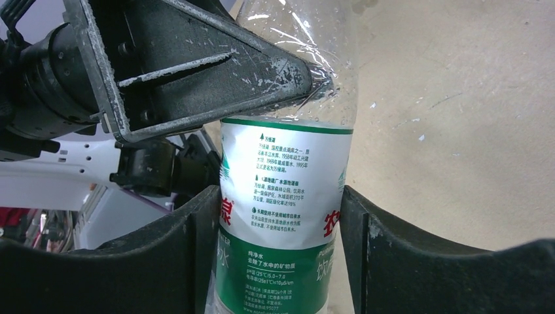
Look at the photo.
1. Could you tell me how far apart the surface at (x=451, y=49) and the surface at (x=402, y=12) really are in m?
The Euclidean distance from the surface at (x=451, y=49) to the surface at (x=402, y=12) measures 0.084 metres.
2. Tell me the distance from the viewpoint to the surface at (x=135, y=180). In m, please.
In camera coordinates, the surface at (x=135, y=180) has a depth of 0.383 metres.
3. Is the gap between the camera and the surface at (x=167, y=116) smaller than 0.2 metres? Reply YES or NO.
YES
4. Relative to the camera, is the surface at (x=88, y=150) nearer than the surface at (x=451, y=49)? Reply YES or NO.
NO
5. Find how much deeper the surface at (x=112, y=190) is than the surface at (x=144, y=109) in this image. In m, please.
With the surface at (x=144, y=109) set to zero depth, the surface at (x=112, y=190) sits at 0.622 metres.
